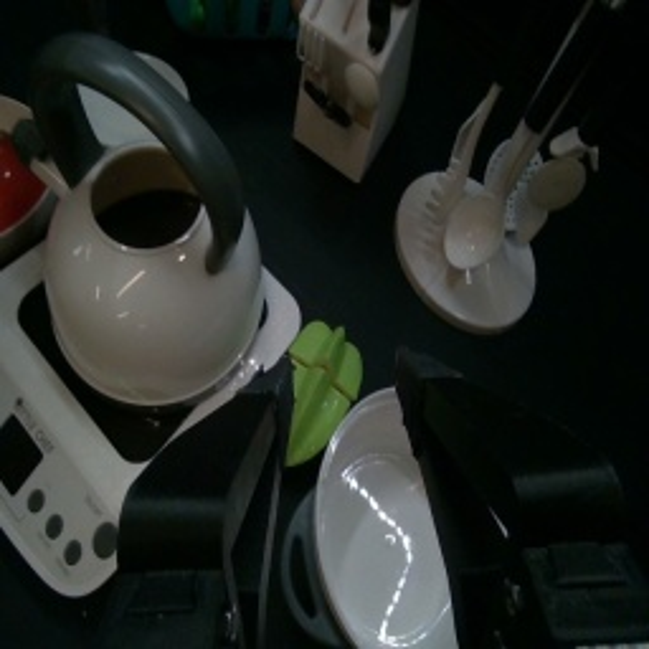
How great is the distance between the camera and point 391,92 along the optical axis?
35.4 cm

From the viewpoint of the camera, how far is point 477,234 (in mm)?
309

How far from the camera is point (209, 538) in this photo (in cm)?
7.2

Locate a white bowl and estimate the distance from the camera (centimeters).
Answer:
(384,520), 25.3 centimeters

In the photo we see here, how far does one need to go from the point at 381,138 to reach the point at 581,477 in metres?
0.34

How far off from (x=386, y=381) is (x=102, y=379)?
0.598 feet

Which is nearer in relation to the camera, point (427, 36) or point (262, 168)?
point (262, 168)

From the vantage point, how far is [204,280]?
0.20 m

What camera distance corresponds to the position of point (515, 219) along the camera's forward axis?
1.088 ft

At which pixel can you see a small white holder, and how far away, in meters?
[353, 92], 0.318 meters

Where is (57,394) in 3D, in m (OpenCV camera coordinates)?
(-0.149, 0.030, 0.218)

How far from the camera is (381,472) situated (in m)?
0.26

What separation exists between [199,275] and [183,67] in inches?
10.57

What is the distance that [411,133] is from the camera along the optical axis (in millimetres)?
417

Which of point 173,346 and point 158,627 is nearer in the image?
point 158,627

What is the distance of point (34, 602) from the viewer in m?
0.20

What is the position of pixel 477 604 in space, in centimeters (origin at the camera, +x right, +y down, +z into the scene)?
(3.9, 5.4, 10.1)

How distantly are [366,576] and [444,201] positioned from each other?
219mm

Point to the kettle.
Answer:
[143,267]

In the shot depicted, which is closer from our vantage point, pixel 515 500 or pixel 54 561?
pixel 515 500

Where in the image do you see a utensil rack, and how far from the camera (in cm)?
(495, 297), 33.0 cm
